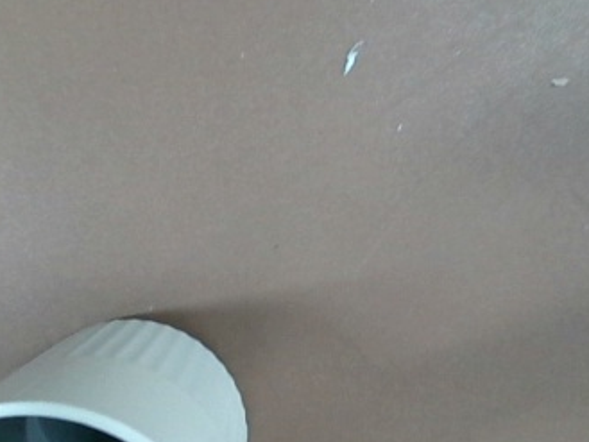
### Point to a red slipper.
I can't find the red slipper in this picture.

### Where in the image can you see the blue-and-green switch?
I can't answer that: there isn't a blue-and-green switch in the photo.

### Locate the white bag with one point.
I can't see the white bag here.

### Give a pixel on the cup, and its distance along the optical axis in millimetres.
(151,394), 156 mm

